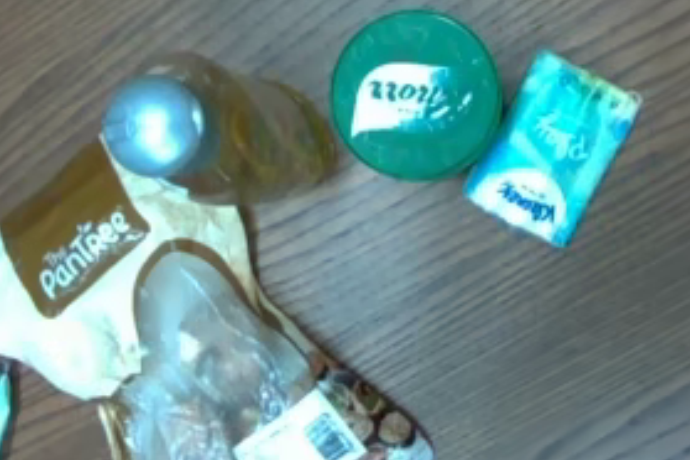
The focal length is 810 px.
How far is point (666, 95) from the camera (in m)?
0.367
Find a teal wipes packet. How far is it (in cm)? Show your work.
Location: (532, 181)
Endpoints: (510, 224), (592, 75)
Span in the image = sqrt((592 - 510)**2 + (224 - 75)**2) = 170 px
Actual span ~ 7.4 cm
Distance from the camera = focal length * actual span / span in the image = 810 * 7.4 / 170 = 35.3 cm
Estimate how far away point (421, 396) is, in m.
0.386
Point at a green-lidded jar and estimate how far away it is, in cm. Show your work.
Location: (419, 95)
Endpoints: (332, 95), (500, 95)
Span in the image = 500 - 332 = 168 px
Actual span ~ 6.3 cm
Distance from the camera = focal length * actual span / span in the image = 810 * 6.3 / 168 = 30.4 cm
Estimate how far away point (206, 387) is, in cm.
37.8
